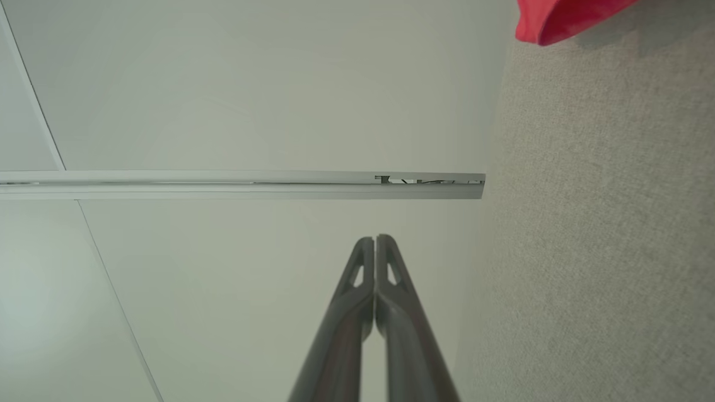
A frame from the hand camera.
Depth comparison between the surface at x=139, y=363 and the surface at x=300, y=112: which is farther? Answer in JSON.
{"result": "surface at x=139, y=363"}

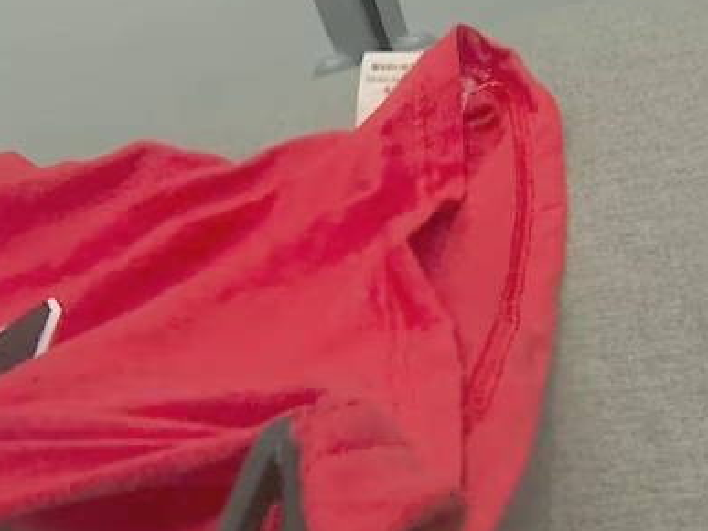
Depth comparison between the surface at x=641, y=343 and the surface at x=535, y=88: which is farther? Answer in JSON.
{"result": "surface at x=535, y=88"}

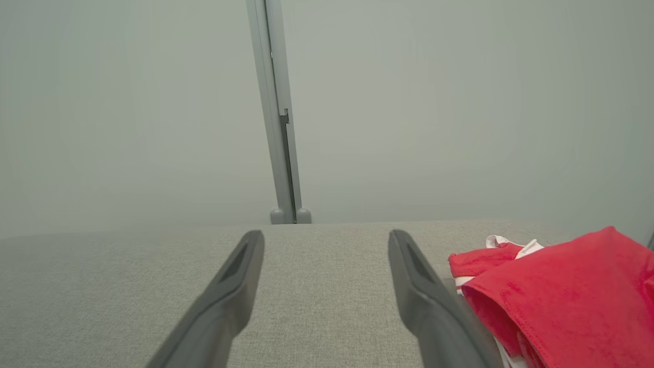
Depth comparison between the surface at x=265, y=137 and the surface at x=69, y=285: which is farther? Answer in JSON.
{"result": "surface at x=265, y=137"}

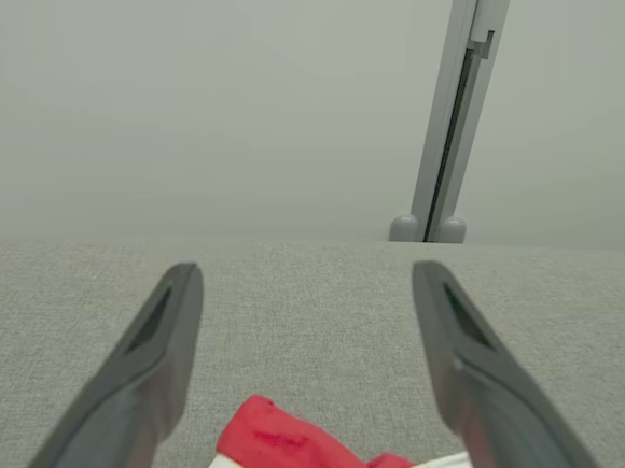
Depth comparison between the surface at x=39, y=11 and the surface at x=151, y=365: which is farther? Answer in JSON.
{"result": "surface at x=39, y=11"}

